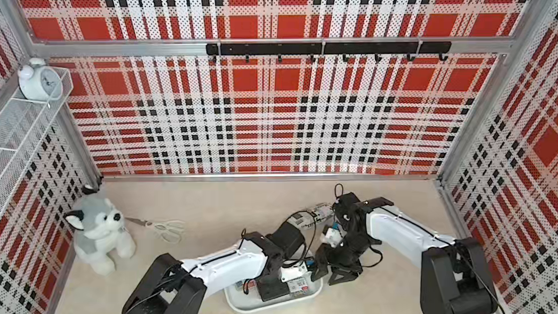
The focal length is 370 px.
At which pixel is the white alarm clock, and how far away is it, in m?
(37, 81), 0.810 m
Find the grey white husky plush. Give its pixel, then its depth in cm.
(102, 239), 93.6 cm
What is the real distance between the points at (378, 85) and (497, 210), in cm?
48.0
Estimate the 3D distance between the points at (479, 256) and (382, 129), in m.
0.689
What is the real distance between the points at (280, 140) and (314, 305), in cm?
54.6
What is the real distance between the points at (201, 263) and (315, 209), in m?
0.598
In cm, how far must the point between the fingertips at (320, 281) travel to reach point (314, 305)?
6.5
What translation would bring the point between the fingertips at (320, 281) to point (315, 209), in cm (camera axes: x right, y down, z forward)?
1.6, -18.4, 17.4
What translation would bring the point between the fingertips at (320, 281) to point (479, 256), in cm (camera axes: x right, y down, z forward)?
17.5, -10.9, -38.0
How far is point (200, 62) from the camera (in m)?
0.966
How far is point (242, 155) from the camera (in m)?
1.241
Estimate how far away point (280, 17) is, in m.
0.883
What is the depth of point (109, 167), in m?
1.250
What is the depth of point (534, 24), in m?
0.860
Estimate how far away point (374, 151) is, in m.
1.228
